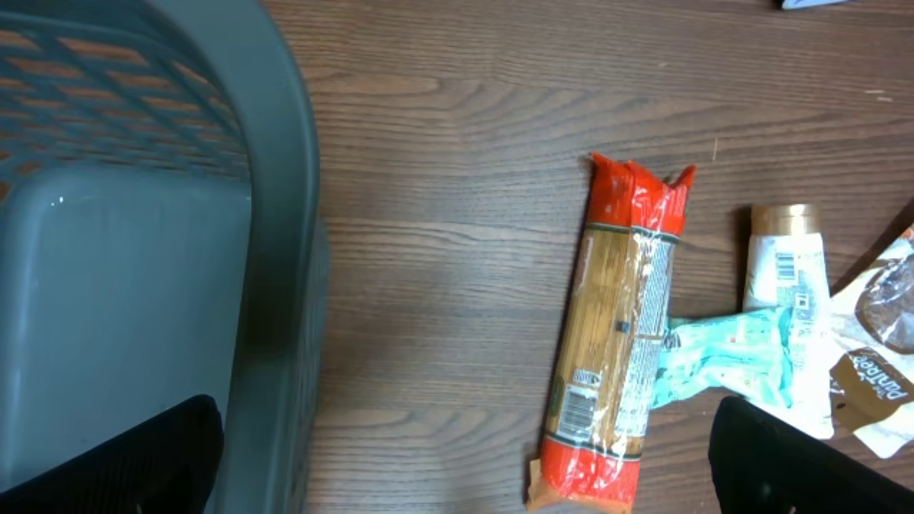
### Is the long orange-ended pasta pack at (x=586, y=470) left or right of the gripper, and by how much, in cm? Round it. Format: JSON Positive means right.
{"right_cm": 10}

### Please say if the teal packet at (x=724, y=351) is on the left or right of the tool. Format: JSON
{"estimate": "right"}

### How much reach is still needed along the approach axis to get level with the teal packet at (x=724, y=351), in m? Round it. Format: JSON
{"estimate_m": 0.24}

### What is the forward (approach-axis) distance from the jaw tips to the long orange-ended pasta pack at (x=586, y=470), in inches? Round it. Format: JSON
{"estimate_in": 8}

